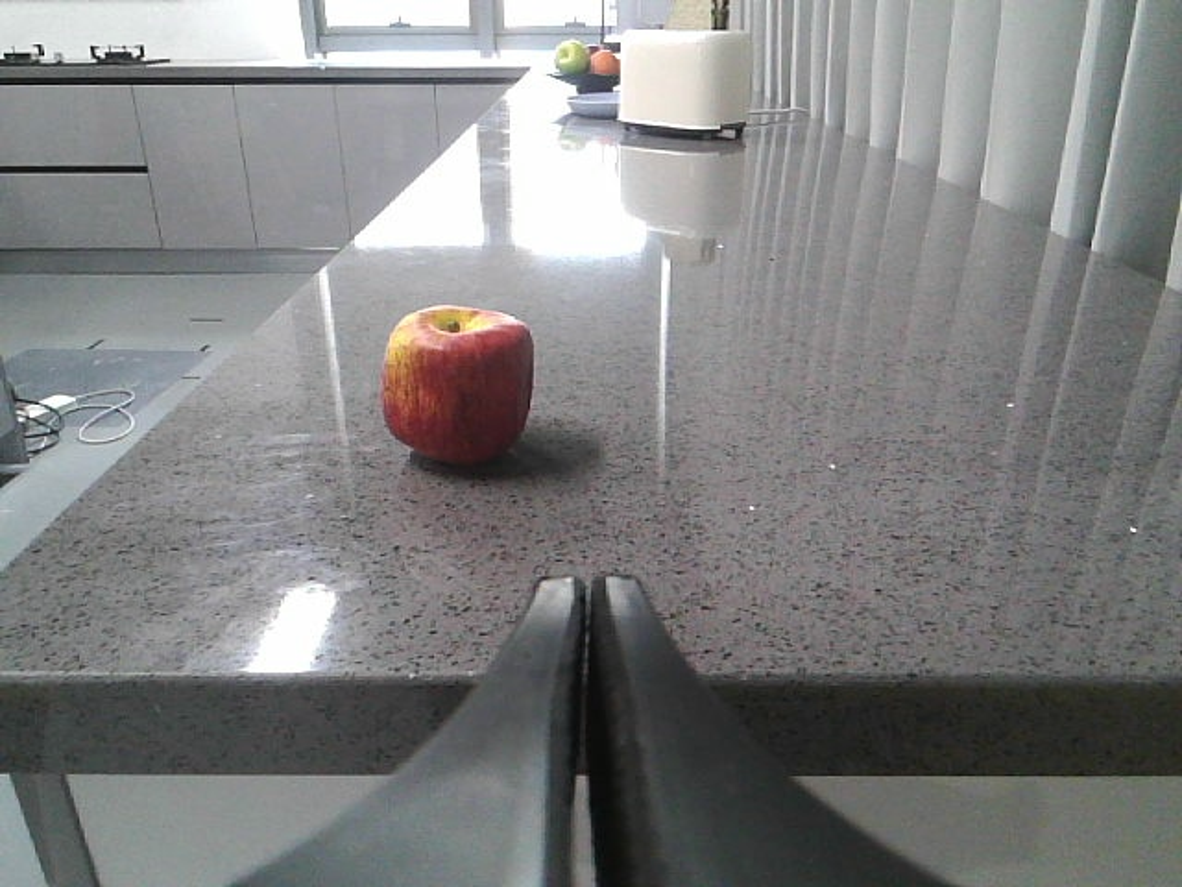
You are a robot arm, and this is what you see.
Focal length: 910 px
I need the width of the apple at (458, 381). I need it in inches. Just about 2.7 inches.
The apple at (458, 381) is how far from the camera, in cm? Close to 39.2 centimetres.
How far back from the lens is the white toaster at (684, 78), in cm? 150.2 centimetres, roughly.
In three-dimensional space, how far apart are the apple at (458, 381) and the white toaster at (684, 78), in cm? It comes to 125.0 centimetres.
